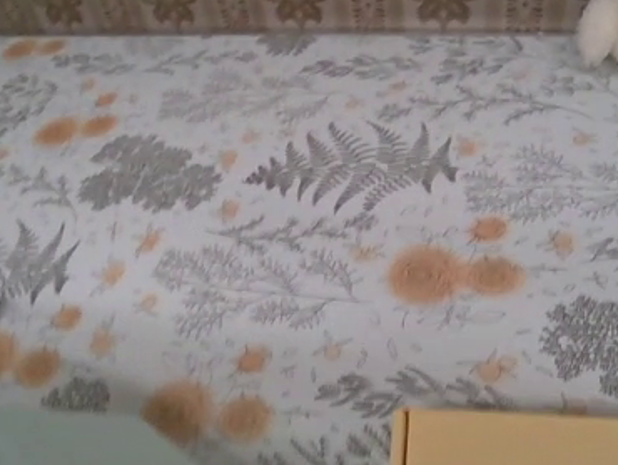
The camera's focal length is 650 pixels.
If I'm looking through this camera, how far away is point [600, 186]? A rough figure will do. Approx. 438 mm.
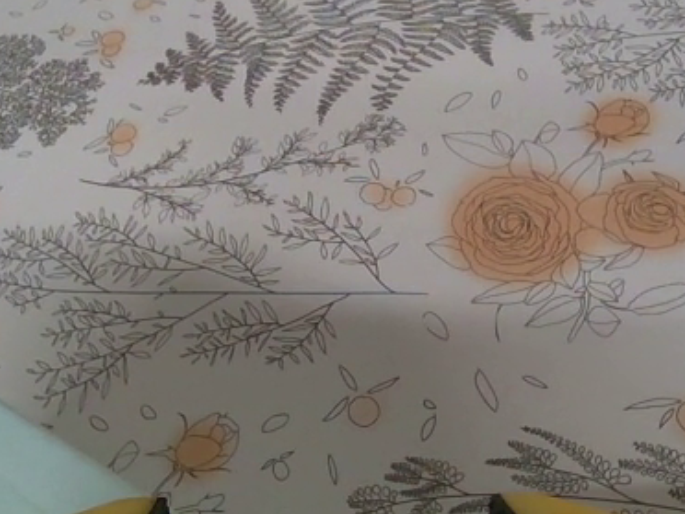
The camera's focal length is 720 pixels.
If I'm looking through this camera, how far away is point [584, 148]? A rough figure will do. Approx. 244 mm.
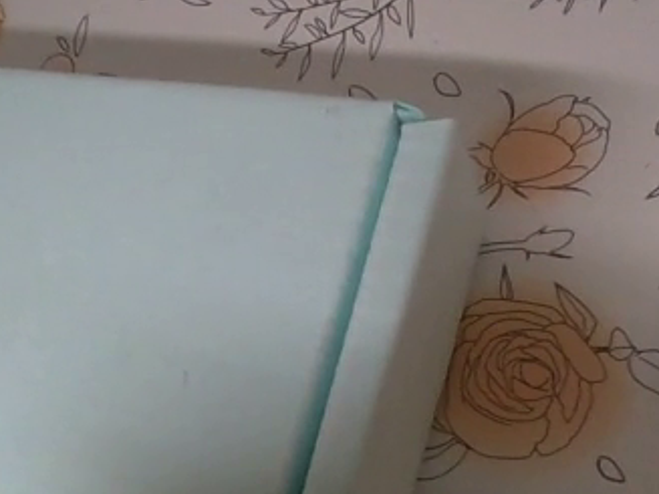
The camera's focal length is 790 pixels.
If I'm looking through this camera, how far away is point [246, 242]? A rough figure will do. Approx. 104 mm.
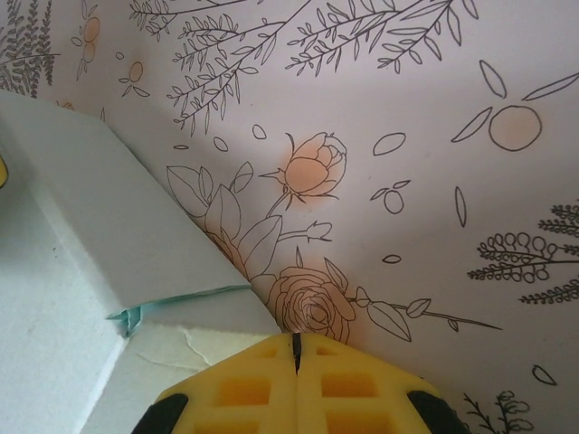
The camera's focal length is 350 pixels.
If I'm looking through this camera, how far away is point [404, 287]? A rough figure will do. Approx. 82 mm.
